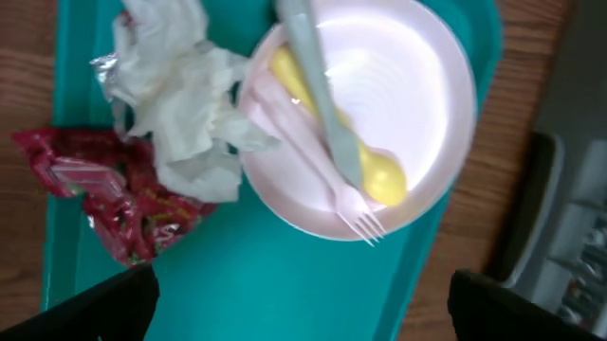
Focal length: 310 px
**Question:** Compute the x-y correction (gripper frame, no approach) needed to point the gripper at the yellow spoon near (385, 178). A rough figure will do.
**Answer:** The sideways and vertical offset from the gripper's axis to the yellow spoon near (385, 178) is 3 inches right and 2 inches down.

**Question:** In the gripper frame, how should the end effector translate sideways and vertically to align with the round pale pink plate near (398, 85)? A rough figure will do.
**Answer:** The alignment correction needed for the round pale pink plate near (398, 85) in the tool frame is 3 inches right and 1 inch up.

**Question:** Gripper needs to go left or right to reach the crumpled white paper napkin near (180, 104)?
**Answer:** Left, as far as I can tell.

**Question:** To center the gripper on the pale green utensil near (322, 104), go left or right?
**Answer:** I'd say right.

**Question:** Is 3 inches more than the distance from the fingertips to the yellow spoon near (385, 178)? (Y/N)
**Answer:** N.

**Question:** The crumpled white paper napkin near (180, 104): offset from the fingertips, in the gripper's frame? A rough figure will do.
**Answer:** You'd move 3 inches left, 1 inch up and 4 inches forward.

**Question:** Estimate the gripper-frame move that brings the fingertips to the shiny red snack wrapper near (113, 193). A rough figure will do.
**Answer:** The fingertips will meet the shiny red snack wrapper near (113, 193) after a gripper-frame move of 5 inches left, 1 inch down and 4 inches forward.

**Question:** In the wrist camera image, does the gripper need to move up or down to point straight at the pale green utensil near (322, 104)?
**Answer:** I'd say up.

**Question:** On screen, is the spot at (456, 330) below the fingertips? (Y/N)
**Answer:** Y.

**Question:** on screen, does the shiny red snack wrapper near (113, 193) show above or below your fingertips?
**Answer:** In the image, the shiny red snack wrapper near (113, 193) is above the fingertips.

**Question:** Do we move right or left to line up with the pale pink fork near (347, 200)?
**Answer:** Easy: right.

